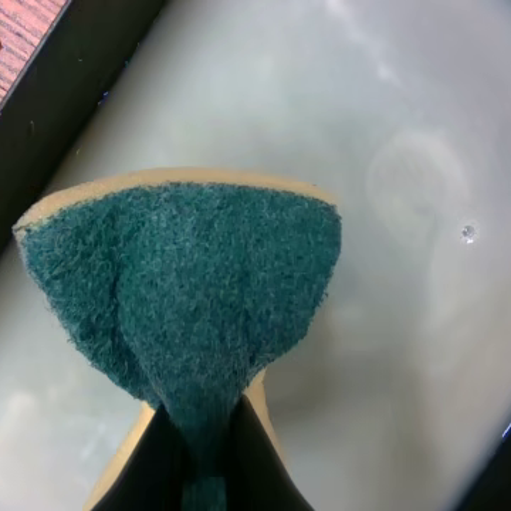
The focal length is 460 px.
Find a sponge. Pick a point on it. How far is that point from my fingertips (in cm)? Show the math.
Where the fingertips would meet: pixel (203, 419), depth: about 9.5 cm
Sponge: pixel (180, 256), depth: about 7.5 cm
Forward = object depth - fingertip depth = 7.5 - 9.5 = -2.0 cm
Right of the fingertips: about -0.4 cm
Down from the fingertips: about -3.4 cm
Total distance = sqrt(forward^2 + right^2 + down^2) = sqrt((-2.0)^2 + (-0.4)^2 + (-3.4)^2) = 4.0 cm
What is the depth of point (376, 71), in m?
0.147
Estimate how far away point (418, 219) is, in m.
0.150
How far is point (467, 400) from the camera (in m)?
0.154
